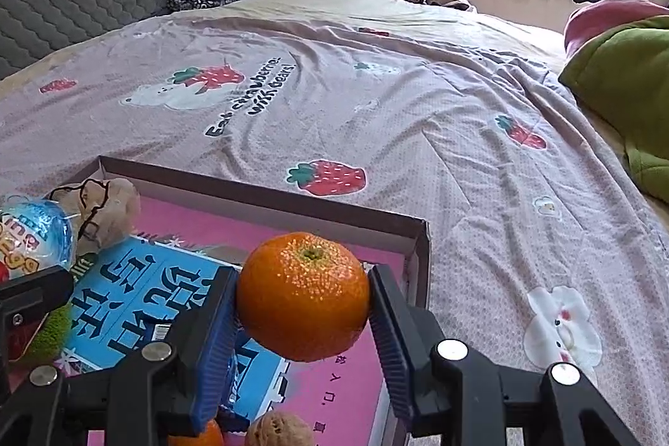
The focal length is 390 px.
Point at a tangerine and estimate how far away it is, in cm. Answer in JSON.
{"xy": [302, 296], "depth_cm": 10.1}
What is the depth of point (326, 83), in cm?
55.7
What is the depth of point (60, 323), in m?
0.19
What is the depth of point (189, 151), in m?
0.41
